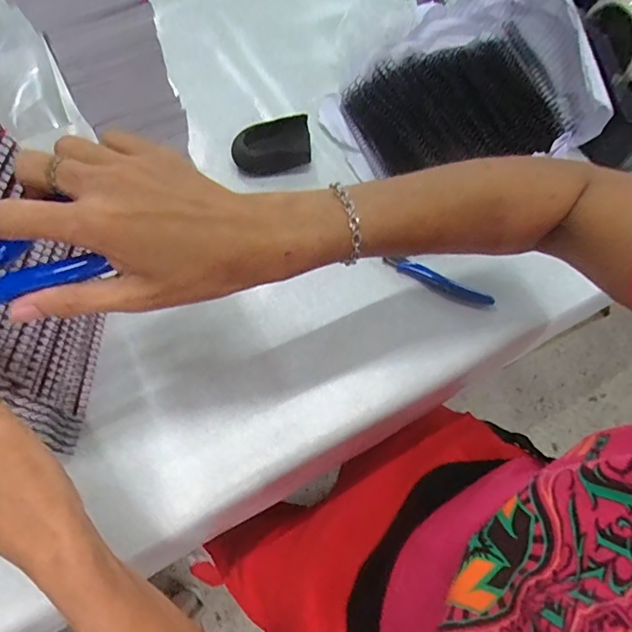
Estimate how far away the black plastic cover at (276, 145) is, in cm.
52.2
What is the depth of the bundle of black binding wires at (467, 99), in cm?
54.0
